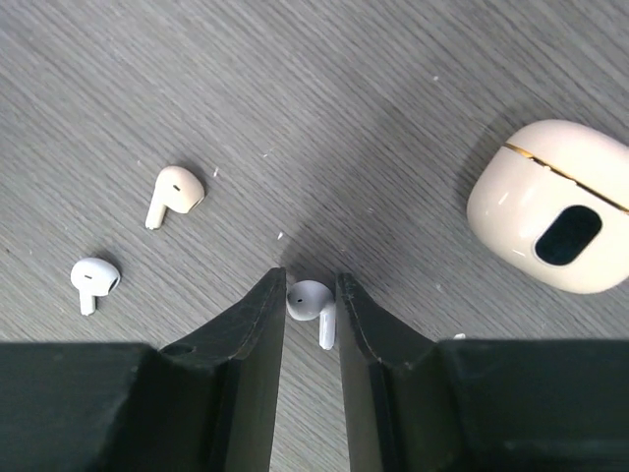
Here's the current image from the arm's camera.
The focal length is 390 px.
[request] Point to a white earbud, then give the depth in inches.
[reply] (313, 301), 6 inches
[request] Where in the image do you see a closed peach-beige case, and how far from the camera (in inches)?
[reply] (550, 206), 4 inches
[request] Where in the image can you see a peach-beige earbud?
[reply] (175, 193)
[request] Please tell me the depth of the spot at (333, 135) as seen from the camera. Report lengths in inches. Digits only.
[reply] 5
